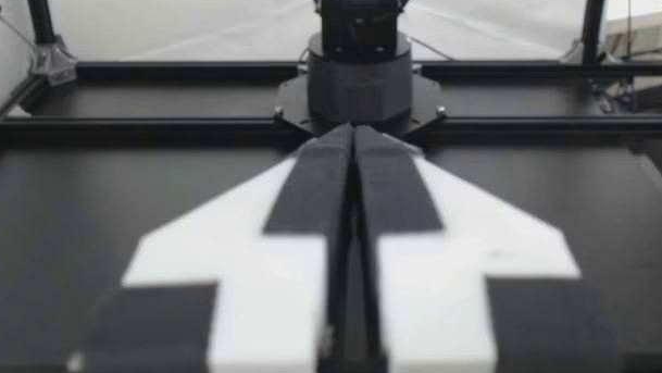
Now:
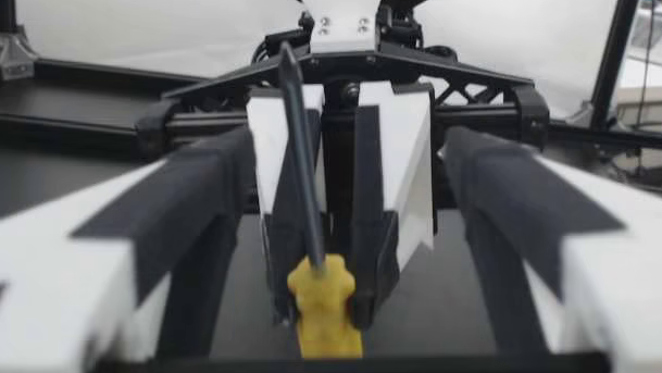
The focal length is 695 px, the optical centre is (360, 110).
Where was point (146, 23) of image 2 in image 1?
[167, 16]
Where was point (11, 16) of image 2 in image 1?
[48, 27]
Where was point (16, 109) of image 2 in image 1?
[66, 111]
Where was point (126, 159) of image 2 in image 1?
[171, 146]
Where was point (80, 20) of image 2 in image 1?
[109, 21]
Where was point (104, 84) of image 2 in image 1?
[139, 78]
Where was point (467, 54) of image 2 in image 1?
[464, 8]
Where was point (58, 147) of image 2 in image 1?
[110, 142]
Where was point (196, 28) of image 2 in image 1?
[213, 15]
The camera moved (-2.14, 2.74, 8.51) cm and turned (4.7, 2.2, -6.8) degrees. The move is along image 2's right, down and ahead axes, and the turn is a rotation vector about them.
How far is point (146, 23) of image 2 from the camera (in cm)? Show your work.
Same point in image 1: (167, 16)
Lens distortion: small
Without the rotation = (167, 16) rotated by (-4.7, -2.2, 6.8) degrees = (149, 49)
Parallax in y = 49 - 23 = 26 px
Pixels from centre = 49 - 110 = -61 px
Depth = (focal length * move down - pixels from centre * move ahead) / parallax = (695 * 2.74 - (-61) * 8.51) / 26 = (1904.3 - (-519.11)) / 26 = 2423.41 / 26 = 93.2 cm
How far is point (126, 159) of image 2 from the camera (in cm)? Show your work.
Same point in image 1: (171, 146)
Lens distortion: small
Without the rotation = (171, 146) rotated by (-4.7, -2.2, 6.8) degrees = (134, 179)
Parallax in y = 179 - 159 = 20 px
Pixels from centre = 179 - 110 = 69 px
Depth = (focal length * move down - pixels from centre * move ahead) / parallax = (695 * 2.74 - 69 * 8.51) / 20 = (1904.3 - 587.19) / 20 = 1317.11 / 20 = 65.9 cm
